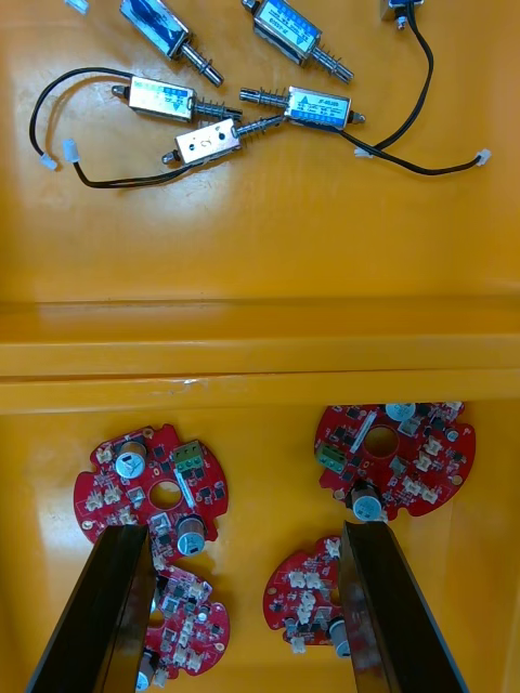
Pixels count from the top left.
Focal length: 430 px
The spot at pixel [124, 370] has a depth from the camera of 18.0 cm.
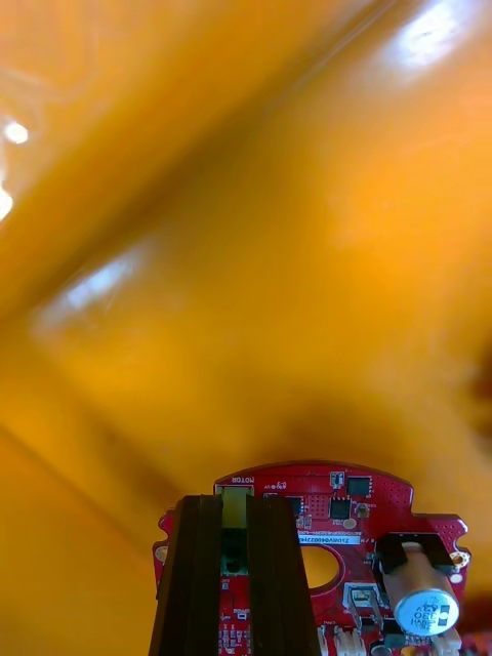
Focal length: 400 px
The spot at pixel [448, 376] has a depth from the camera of 11.0 cm.
